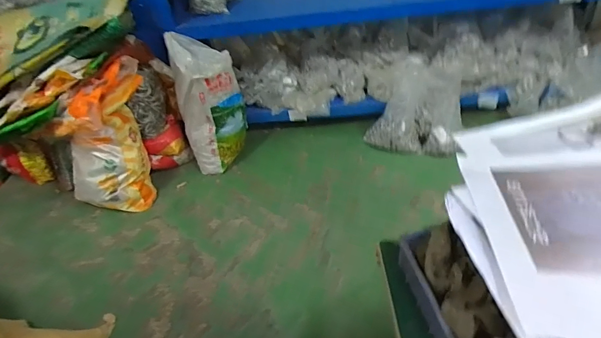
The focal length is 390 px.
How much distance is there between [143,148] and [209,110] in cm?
31.6

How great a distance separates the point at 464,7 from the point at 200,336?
5.532 feet

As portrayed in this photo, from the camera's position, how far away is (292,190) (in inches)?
63.10

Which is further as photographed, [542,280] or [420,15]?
[420,15]

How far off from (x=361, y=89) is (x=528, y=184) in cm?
148.7

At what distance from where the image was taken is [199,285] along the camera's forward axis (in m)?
1.431

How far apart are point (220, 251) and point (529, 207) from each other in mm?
1217

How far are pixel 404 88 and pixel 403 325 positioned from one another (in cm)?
136.0

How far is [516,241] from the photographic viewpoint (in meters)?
0.333

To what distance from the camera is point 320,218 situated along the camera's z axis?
1.495m

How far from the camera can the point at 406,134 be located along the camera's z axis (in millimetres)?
1658

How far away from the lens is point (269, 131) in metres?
1.837

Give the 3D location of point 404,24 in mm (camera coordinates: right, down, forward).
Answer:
(467, -651, 1736)

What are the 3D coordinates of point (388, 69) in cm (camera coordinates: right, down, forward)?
(41.1, -46.9, 181.3)

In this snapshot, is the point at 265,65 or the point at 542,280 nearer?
the point at 542,280

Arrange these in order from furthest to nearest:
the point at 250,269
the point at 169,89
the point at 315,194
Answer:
the point at 169,89
the point at 315,194
the point at 250,269

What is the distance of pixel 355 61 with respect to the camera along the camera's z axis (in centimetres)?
181.7

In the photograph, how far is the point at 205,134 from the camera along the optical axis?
1677 millimetres

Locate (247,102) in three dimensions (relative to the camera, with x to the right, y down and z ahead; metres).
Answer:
(-0.250, -0.318, 1.840)

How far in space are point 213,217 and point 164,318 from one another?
1.443ft

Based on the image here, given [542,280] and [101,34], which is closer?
[542,280]

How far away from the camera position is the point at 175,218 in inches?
58.64

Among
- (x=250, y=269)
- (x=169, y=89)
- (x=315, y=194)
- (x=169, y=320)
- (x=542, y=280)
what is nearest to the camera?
(x=542, y=280)
